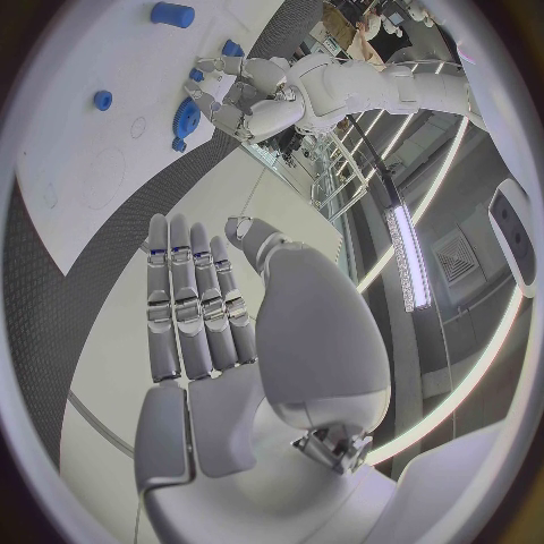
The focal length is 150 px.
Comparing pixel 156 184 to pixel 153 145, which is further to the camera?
pixel 156 184

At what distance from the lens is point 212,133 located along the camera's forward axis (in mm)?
295

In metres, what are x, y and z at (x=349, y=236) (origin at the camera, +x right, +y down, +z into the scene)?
(1.297, -0.435, 2.132)

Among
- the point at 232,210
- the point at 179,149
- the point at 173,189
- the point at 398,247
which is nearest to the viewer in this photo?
the point at 179,149

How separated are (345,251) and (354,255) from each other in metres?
0.164

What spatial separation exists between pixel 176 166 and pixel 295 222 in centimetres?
98.7

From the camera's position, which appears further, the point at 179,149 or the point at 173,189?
the point at 173,189

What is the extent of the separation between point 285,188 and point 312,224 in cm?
31.6

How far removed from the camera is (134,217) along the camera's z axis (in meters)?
0.190

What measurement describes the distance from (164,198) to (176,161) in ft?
0.246

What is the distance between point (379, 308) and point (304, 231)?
4.648ft

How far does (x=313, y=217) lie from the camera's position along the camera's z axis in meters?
1.162

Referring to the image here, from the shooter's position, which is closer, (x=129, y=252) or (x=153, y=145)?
(x=153, y=145)

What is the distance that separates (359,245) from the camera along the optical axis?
212.5cm

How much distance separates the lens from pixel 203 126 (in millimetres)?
238

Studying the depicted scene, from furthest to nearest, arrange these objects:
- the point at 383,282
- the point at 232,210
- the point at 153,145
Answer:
the point at 383,282, the point at 232,210, the point at 153,145

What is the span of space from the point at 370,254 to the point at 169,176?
2.434 m

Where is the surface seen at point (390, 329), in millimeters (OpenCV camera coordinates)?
(1525, 572, 1446)

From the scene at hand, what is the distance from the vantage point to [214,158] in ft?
1.415

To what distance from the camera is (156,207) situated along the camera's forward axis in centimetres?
25.5

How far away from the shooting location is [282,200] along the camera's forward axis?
1.096 meters

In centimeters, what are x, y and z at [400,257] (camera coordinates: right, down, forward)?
(51.4, -4.1, 44.5)

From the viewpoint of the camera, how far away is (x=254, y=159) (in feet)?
3.330
